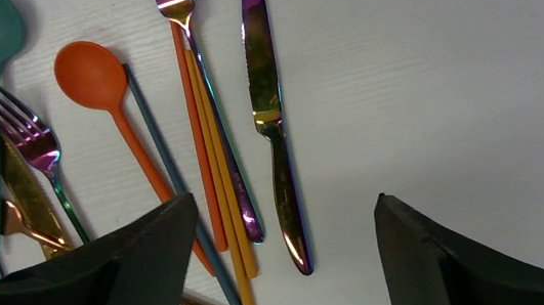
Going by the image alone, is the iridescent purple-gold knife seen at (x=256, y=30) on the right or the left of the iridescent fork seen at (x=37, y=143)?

right

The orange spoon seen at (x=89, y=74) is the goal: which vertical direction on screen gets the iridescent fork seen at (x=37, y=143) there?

up

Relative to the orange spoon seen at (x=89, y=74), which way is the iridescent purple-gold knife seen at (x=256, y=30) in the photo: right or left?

right

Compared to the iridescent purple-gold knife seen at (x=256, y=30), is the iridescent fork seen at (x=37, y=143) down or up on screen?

down

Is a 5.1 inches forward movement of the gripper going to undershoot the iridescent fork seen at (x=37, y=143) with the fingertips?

nope

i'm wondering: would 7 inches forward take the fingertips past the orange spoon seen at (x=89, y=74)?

yep

